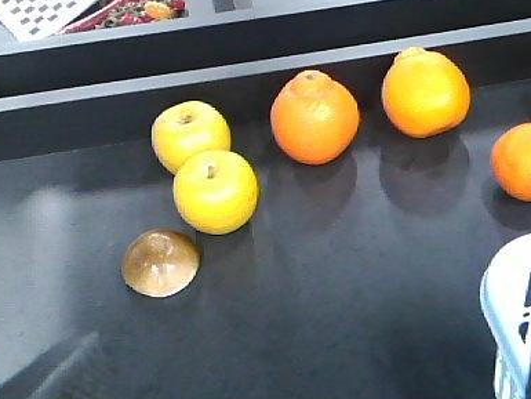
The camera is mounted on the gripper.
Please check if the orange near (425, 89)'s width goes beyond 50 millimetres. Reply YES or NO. YES
